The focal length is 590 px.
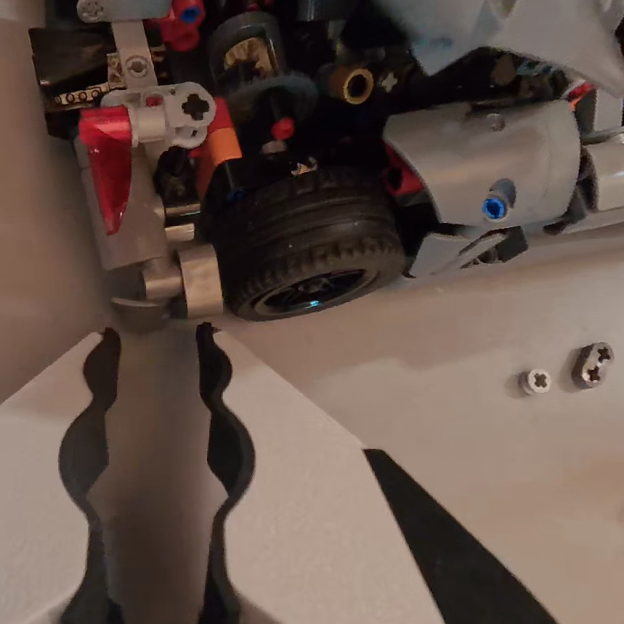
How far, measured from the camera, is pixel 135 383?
0.147 metres

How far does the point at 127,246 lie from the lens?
11.9 cm

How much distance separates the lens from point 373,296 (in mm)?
185

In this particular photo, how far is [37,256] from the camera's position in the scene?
0.146 m

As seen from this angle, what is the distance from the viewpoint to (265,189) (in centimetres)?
13.5

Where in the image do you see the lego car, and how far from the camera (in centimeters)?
(306,146), 15.4 centimeters

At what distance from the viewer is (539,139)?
5.67 inches

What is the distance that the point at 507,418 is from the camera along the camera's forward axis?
0.626 ft

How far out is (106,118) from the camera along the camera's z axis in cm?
10.3
